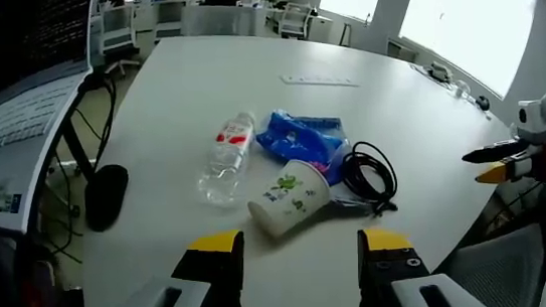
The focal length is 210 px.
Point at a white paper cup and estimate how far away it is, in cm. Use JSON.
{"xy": [298, 191], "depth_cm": 22.9}
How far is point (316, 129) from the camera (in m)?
0.41
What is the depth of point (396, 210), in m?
0.30
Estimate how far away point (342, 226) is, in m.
0.27
